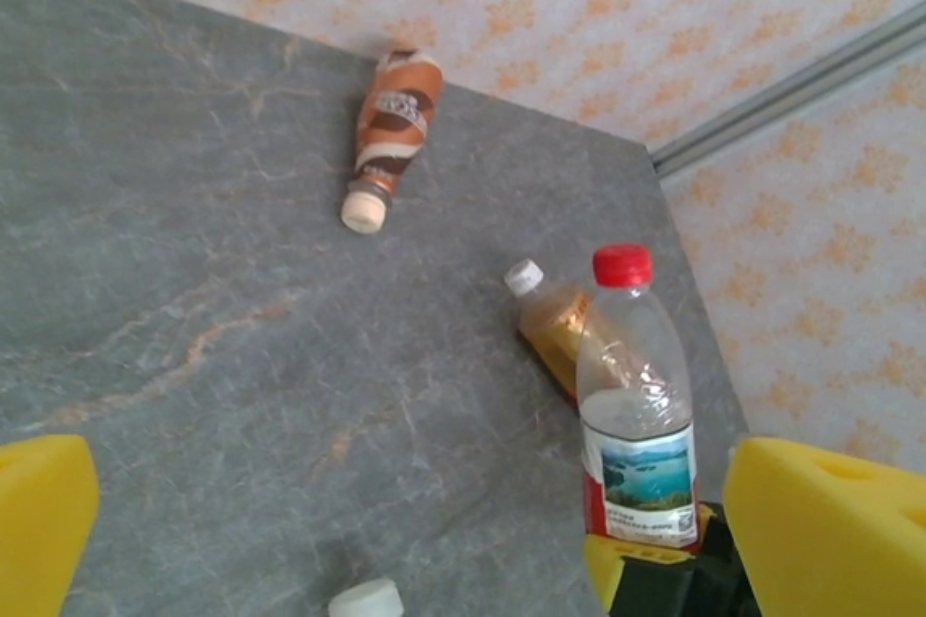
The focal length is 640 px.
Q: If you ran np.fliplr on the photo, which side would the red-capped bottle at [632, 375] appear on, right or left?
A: left
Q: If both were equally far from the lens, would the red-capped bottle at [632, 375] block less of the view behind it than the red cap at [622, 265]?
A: no
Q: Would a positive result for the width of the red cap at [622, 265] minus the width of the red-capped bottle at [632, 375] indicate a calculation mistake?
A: yes
